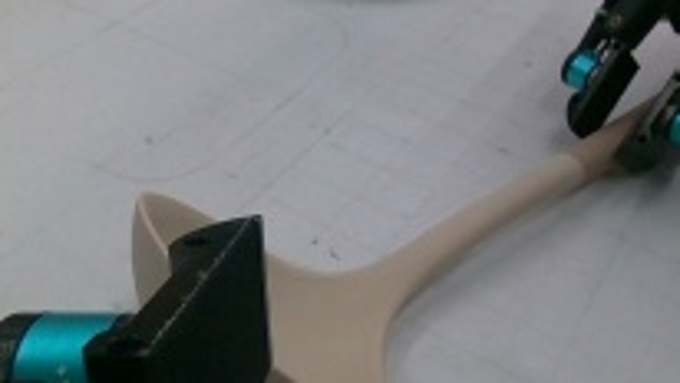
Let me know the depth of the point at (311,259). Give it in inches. ~10.0 inches
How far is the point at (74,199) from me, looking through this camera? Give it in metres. ~0.273 metres
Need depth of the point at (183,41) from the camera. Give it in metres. ~0.349 metres
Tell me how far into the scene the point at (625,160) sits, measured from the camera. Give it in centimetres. ~28.2 centimetres
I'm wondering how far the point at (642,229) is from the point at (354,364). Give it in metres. ~0.134 metres
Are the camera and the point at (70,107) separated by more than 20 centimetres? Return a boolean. true
